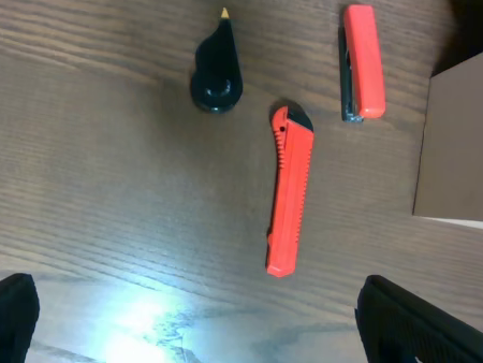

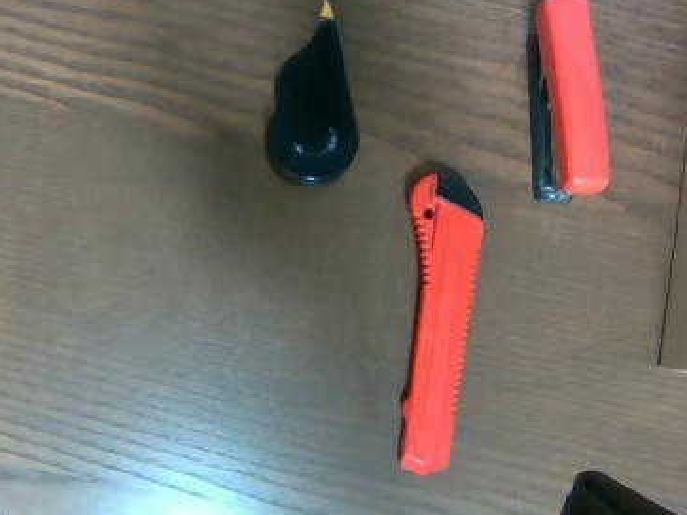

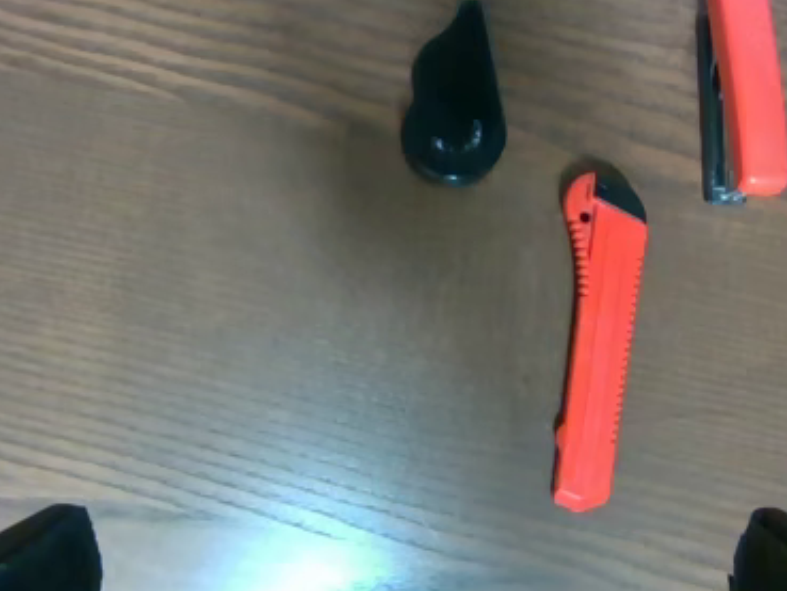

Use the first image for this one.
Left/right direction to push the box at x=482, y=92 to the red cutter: left.
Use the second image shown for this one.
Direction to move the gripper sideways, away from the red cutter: left.
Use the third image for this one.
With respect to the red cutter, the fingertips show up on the left side of the frame.
